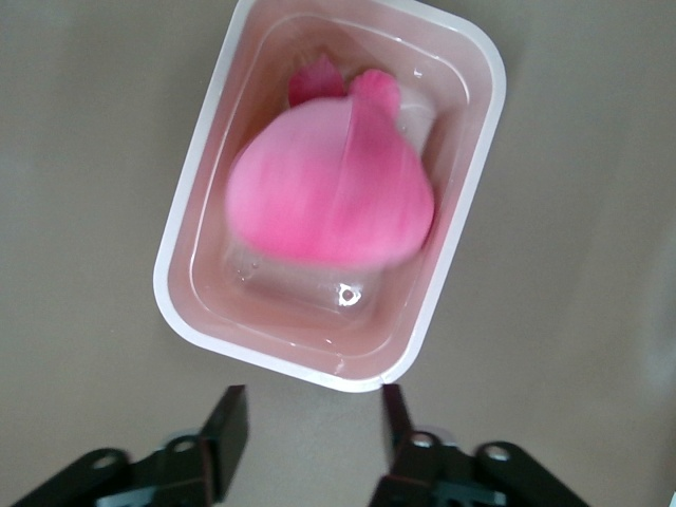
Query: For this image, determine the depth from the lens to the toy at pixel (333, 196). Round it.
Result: 12 in.
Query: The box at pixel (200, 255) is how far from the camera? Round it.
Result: 15 in.
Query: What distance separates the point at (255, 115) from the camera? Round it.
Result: 17 in.
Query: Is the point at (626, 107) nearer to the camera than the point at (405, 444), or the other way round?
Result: The point at (405, 444).
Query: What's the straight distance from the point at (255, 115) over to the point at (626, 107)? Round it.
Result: 17 in.
